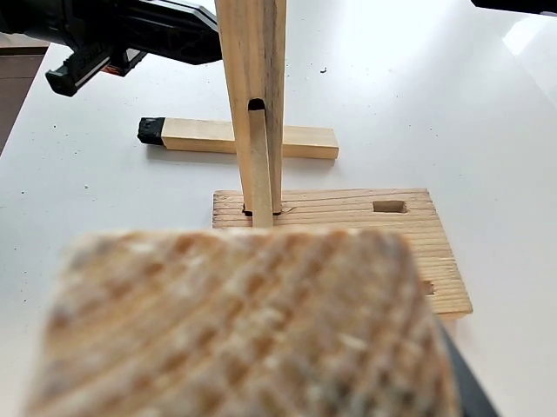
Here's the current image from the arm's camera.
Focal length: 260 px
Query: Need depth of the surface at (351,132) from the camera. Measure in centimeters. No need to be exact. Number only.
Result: 36
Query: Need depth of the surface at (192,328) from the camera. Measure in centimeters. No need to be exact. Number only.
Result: 7
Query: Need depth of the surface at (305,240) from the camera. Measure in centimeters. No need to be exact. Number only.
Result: 9
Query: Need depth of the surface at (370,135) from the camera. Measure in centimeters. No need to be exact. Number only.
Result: 36
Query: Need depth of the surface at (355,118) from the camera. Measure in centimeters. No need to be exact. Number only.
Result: 37
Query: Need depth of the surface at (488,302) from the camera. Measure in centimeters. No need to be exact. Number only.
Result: 27
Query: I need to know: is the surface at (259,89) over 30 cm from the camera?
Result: No.
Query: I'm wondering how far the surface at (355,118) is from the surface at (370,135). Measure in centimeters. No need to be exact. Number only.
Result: 3
